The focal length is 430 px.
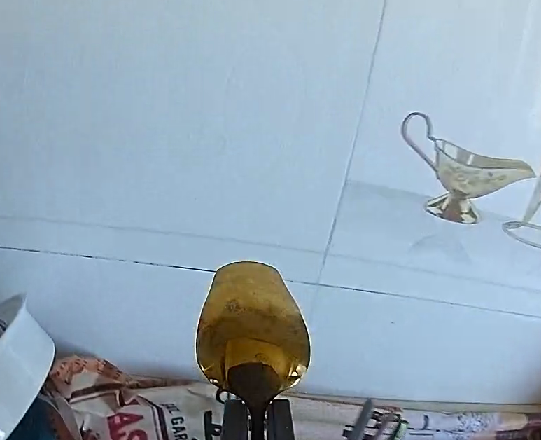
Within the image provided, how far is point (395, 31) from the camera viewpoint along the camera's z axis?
278 mm

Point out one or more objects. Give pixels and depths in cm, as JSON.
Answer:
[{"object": "gold spoon", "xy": [253, 331], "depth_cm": 11.9}]

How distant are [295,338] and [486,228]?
287 millimetres

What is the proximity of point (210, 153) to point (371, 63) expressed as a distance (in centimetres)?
13.3

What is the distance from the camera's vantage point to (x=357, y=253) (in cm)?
34.6

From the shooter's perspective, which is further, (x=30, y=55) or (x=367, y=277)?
(x=367, y=277)

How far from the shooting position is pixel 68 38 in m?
0.27

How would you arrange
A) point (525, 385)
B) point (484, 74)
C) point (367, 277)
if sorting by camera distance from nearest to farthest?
point (484, 74)
point (367, 277)
point (525, 385)

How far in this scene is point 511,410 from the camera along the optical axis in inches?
16.40

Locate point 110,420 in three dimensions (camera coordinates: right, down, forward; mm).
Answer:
(-157, 190, 365)

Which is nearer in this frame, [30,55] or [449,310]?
[30,55]

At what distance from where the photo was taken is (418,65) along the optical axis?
0.946 feet

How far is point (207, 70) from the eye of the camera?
28.5 cm

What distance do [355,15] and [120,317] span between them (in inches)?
12.23

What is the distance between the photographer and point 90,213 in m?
0.32

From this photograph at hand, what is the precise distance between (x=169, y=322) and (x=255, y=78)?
0.22 metres

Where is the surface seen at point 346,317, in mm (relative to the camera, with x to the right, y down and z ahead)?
(68, 85, 371)

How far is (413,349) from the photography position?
389mm
